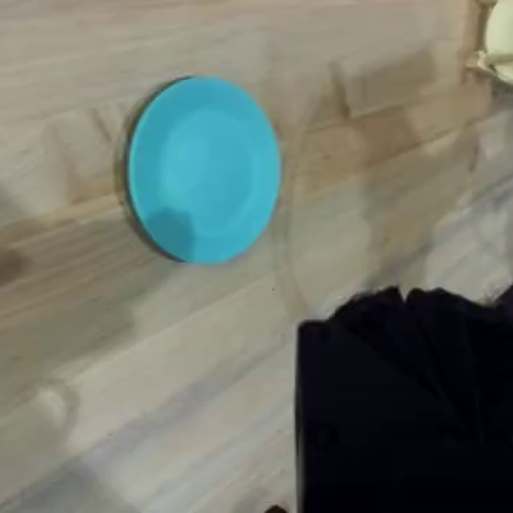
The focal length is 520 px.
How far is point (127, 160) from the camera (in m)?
0.285
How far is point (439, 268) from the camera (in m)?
0.569
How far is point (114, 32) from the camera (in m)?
0.277
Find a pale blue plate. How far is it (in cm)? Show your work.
Pixel: (205, 150)
Edge pixels: (204, 77), (204, 262)
Apparent size = 262 - 77 = 185 px
True size ≈ 11.3 cm
Distance from the camera = focal length × true size / apparent size = 520 × 11.3 / 185 = 31.8 cm
